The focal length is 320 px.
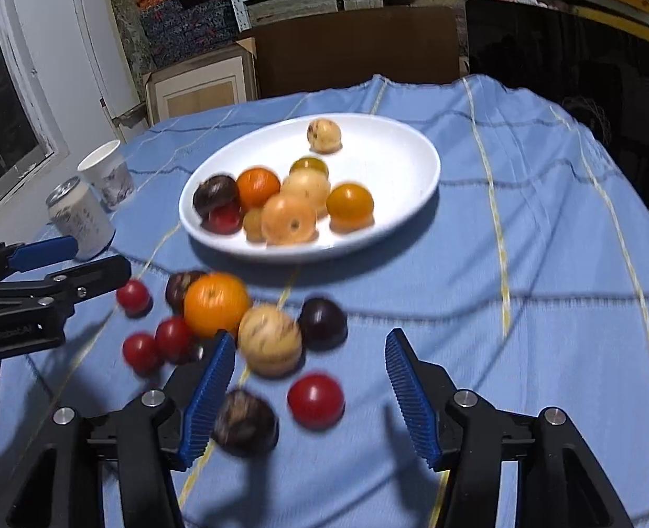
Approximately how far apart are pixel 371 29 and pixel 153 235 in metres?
1.140

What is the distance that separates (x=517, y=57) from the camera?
0.814 m

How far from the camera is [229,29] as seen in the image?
113.8cm

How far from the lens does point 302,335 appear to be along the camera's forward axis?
0.190 meters

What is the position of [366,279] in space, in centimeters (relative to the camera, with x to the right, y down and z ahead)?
(3.0, 1.1, 23.4)

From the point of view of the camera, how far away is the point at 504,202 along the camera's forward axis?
0.265 metres

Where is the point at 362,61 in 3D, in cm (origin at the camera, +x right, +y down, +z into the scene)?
(15.6, -78.6, 107.4)

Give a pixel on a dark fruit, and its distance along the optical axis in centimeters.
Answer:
[245,424], 15.1 centimeters

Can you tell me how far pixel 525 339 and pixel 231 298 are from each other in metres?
0.190

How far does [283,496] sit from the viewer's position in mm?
136

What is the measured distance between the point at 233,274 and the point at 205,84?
4.377 ft

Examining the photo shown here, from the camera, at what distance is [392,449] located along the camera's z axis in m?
0.142

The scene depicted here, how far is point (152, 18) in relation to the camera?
1.122 meters

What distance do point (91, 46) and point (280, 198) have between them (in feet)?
5.211

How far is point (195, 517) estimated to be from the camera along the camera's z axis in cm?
12.8

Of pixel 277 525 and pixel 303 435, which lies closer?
pixel 277 525

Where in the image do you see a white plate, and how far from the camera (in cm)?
(393,148), 33.2 cm

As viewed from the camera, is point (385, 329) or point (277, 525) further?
point (385, 329)

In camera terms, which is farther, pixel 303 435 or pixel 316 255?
pixel 316 255

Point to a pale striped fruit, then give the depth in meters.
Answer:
[270,340], 0.173 meters
